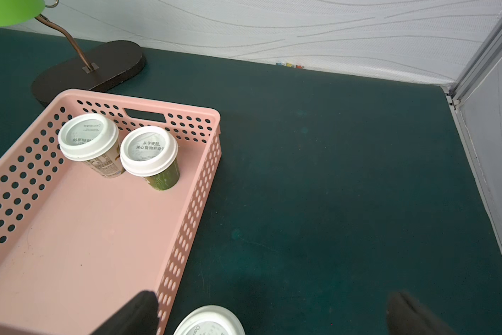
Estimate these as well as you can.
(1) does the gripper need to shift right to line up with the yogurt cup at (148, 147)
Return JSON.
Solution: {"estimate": false}
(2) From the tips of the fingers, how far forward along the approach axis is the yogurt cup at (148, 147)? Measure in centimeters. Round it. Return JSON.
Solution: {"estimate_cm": 25}
